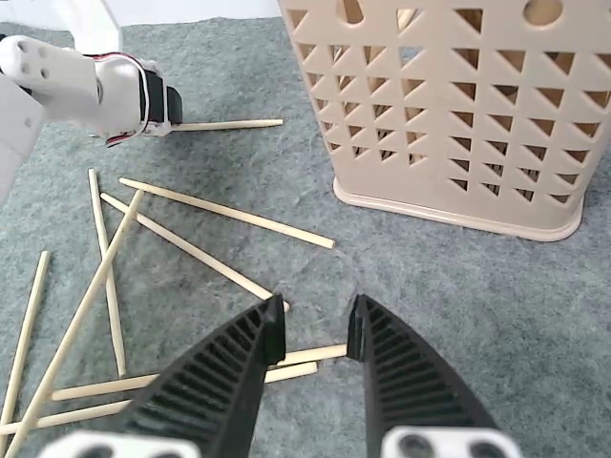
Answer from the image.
Distance from the surface at 52,64 to the basket seen at 458,215 in cm?
24.0 cm or so.
The basket seen at 458,215 vs the surface at 302,158, which is nearer the lens?
The basket seen at 458,215 is closest.
How far would I have to move to get from the surface at 272,279 to the surface at 302,158 in a straight line in cm?
Somewhere around 10.0 cm.
Estimate how far the surface at 313,100 lies from the surface at 207,312 in the physical scene. In cm, please.
That's roughly 13.9 cm.
How far back from the lens is the surface at 272,279 in cm?
26.5 cm.
Could you estimate how far the surface at 313,100 is from the camera in cm?
21.7 cm, roughly.
Please tell me the depth of the surface at 240,216 as seen from the camera. In cm, please.
It's about 29.8 cm away.
The surface at 119,221 is further than the surface at 207,312 by how much in cm?
I'd say 6.5 cm.
